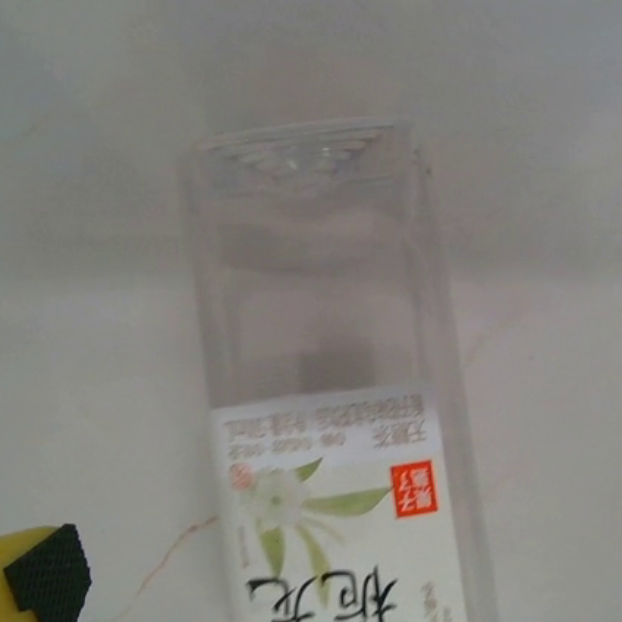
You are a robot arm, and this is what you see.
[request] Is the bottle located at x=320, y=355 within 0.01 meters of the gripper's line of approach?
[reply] No
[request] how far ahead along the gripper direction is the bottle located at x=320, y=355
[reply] 101 millimeters
